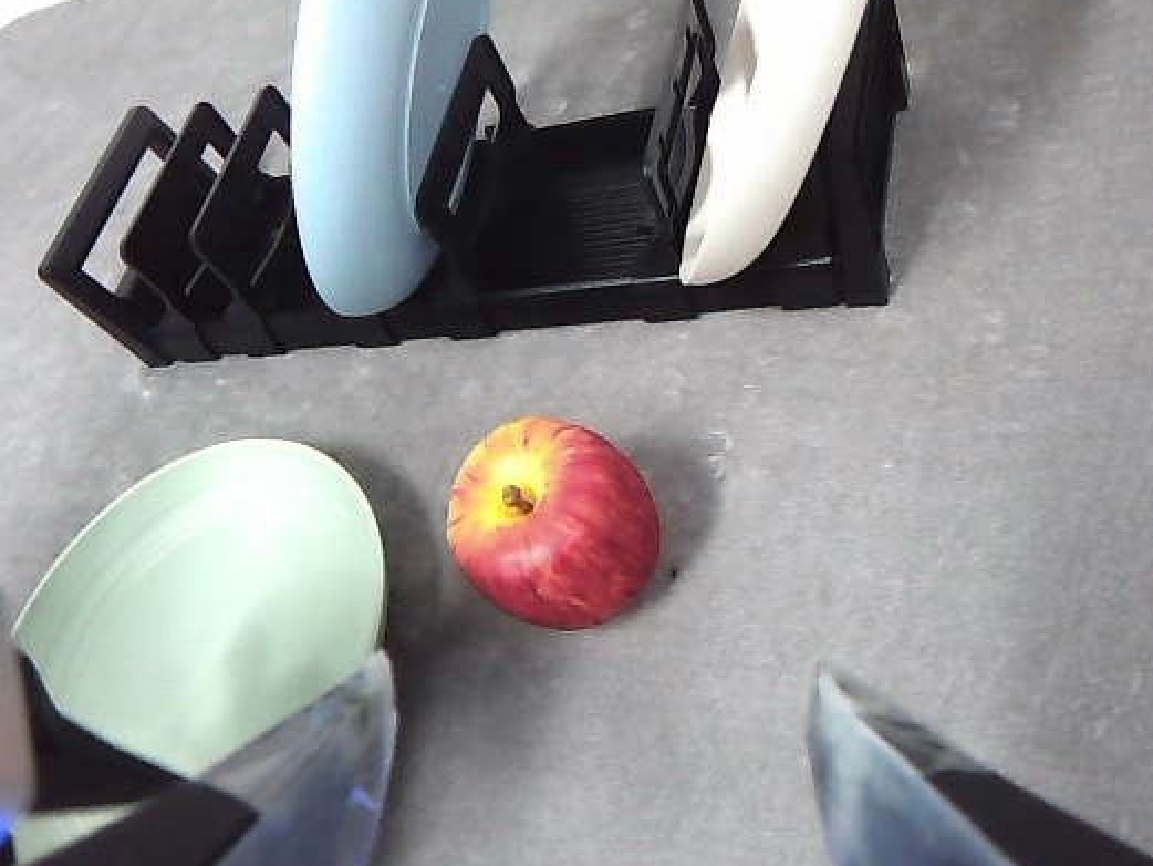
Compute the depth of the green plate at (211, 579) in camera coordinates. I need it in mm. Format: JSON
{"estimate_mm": 454}

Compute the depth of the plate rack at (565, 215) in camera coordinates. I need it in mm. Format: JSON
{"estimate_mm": 472}

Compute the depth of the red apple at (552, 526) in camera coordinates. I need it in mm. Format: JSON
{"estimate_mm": 319}

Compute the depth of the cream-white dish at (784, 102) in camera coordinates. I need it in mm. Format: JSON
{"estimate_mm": 285}

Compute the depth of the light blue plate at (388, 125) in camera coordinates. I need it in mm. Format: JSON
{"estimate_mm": 354}

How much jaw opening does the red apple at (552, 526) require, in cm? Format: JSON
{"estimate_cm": 8}

